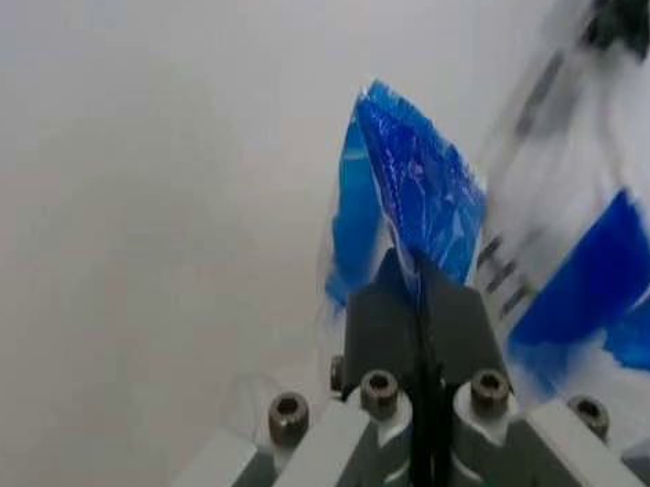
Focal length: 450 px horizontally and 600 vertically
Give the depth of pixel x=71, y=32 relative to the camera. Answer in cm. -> Around 34.4 cm
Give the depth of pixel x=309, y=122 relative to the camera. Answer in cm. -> Around 36.2 cm
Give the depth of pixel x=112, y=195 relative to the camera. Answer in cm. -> Around 37.7 cm
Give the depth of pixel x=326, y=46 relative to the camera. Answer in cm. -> Around 34.6 cm
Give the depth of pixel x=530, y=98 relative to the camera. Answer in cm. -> Around 35.6 cm
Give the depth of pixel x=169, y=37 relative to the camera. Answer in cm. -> Around 34.5 cm
